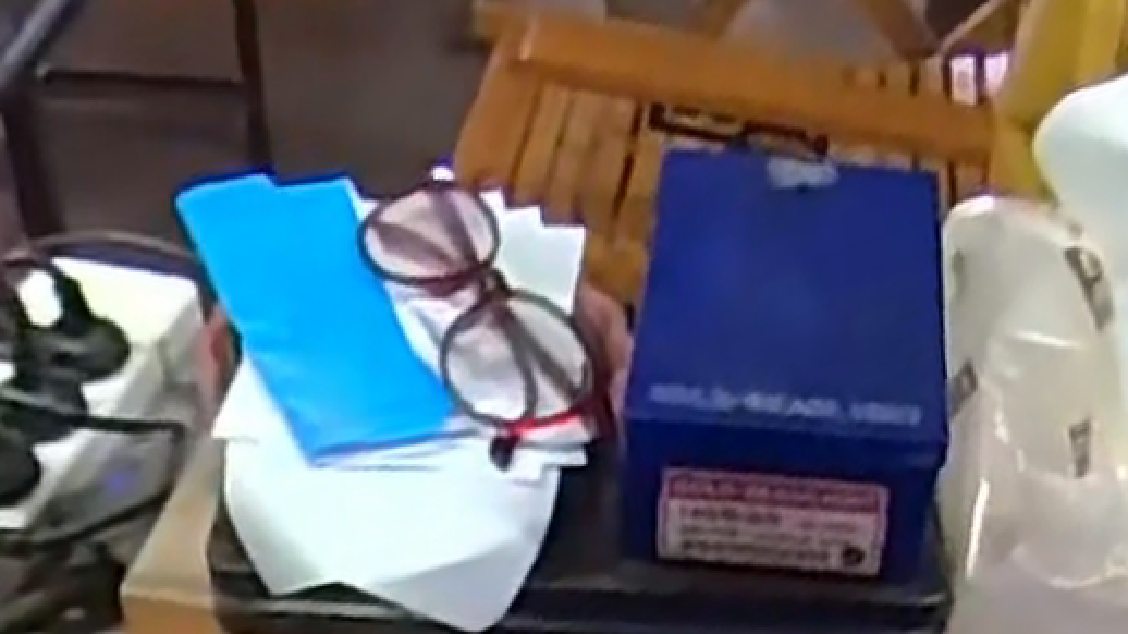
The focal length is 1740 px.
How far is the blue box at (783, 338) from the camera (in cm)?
53.0
